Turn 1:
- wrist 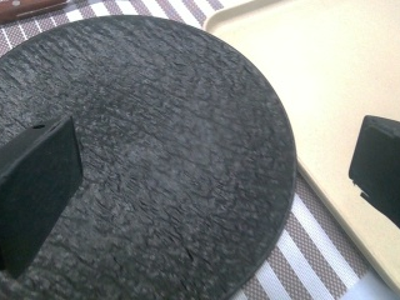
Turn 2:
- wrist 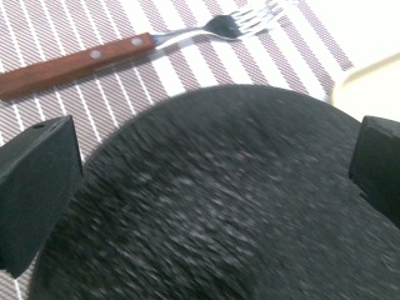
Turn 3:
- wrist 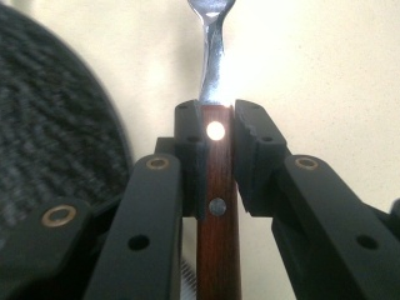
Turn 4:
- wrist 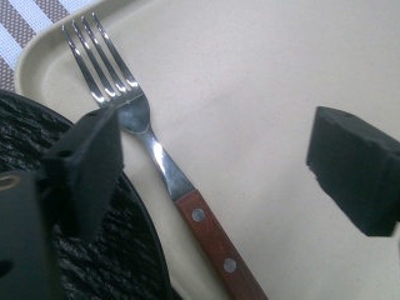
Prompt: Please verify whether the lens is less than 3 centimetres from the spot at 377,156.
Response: no

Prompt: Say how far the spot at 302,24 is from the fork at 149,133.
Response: Straight line: 13.2 centimetres.

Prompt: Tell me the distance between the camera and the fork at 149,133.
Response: Approximately 14.6 centimetres.

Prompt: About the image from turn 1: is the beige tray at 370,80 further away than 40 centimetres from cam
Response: no

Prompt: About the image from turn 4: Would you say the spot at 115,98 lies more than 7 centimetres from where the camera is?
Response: yes

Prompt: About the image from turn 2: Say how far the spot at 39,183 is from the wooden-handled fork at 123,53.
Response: roughly 12.2 centimetres

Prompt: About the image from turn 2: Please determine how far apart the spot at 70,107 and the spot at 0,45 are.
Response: About 6.4 centimetres, straight-line.

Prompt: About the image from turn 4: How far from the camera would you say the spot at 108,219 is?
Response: 11.8 centimetres or so.

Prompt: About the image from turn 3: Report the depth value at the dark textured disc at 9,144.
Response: The camera is 12.2 centimetres from the dark textured disc at 9,144.

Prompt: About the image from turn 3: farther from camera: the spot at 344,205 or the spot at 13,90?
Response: The spot at 13,90 sits farther back.

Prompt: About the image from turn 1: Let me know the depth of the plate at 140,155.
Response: Roughly 17.7 centimetres from the viewpoint.

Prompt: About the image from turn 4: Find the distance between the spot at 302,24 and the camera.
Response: Looks like 18.6 centimetres.

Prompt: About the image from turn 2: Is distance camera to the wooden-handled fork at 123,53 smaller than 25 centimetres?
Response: yes

